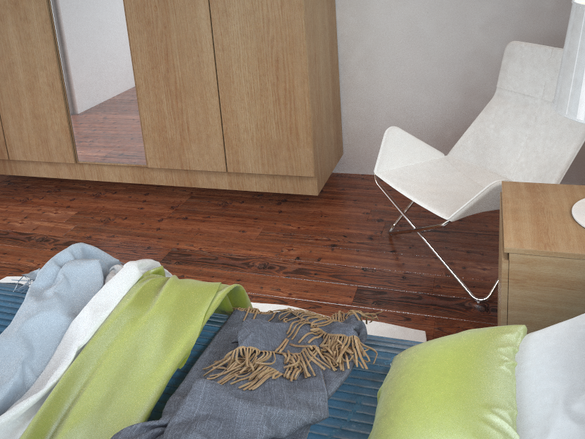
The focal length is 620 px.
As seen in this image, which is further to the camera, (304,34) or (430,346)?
(304,34)

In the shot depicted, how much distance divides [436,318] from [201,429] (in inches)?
47.3

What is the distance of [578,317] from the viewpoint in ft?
4.54

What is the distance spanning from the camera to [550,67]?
2.41 meters

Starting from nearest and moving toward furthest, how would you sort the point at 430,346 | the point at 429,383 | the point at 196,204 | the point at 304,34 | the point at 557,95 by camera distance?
the point at 429,383 < the point at 430,346 < the point at 557,95 < the point at 304,34 < the point at 196,204

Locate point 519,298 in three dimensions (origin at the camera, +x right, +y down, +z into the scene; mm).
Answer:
(584, 196, 1679)

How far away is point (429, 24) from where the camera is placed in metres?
2.97

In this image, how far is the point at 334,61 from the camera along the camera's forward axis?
3.09 m

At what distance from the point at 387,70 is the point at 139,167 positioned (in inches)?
54.4

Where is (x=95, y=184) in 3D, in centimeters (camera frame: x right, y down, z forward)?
(-114, -20, 356)

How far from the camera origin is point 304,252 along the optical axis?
2.72 metres

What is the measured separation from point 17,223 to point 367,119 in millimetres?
1898

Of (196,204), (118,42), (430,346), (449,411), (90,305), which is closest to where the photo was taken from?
(449,411)

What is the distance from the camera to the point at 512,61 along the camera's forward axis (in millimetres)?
2581

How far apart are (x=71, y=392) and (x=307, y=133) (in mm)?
1616

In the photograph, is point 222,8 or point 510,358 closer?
point 510,358

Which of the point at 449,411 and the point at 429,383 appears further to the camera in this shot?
the point at 429,383

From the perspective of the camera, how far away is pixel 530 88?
2.52 m

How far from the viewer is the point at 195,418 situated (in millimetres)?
1302

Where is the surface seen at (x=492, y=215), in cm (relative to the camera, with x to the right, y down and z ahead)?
(91, -2, 290)

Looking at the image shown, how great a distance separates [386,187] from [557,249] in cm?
168

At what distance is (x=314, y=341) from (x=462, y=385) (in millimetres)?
440

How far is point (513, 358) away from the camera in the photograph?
1.33 metres
